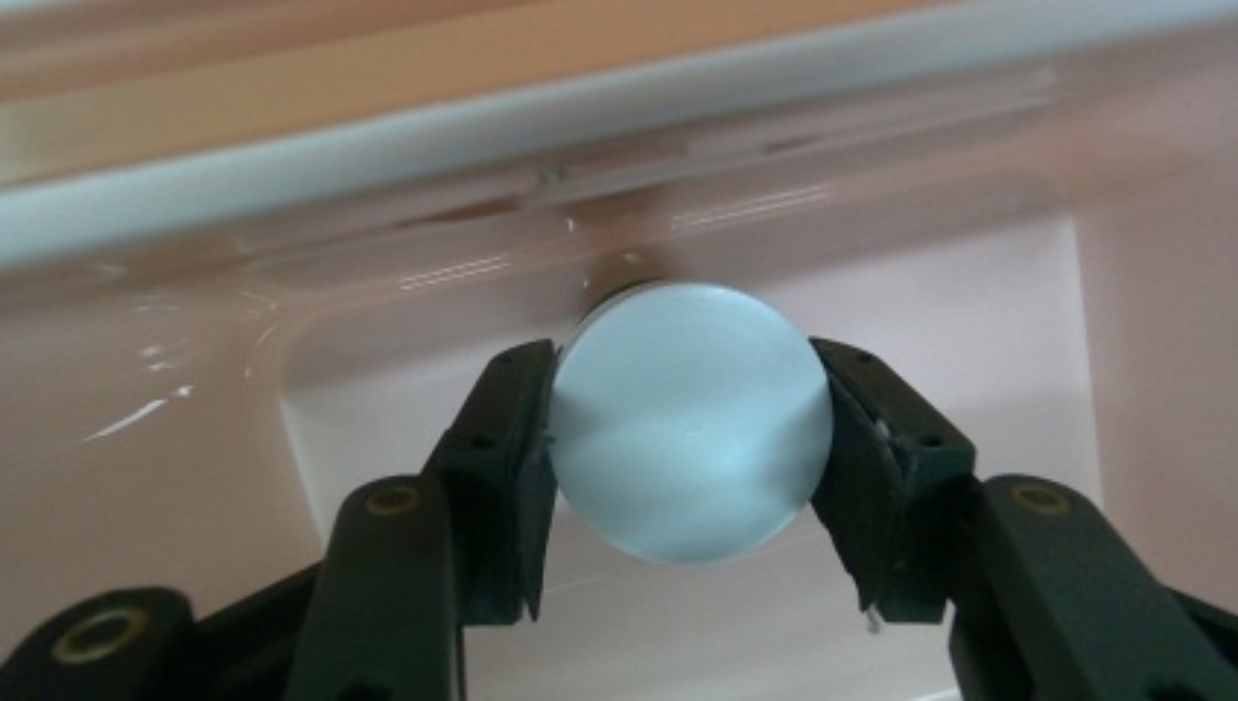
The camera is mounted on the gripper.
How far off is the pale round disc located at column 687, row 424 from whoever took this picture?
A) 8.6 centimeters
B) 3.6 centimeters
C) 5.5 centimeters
A) 8.6 centimeters

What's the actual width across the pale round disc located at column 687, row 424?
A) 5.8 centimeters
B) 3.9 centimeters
B) 3.9 centimeters

